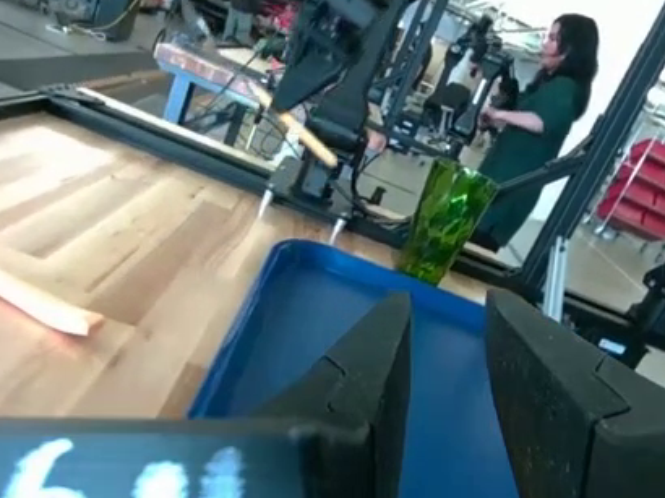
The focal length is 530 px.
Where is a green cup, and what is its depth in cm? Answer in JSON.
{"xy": [458, 193], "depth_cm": 67.2}
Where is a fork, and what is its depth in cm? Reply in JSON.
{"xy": [65, 317], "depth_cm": 34.7}
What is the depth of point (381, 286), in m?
0.630
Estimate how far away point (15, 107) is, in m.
0.635
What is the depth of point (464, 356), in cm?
56.0
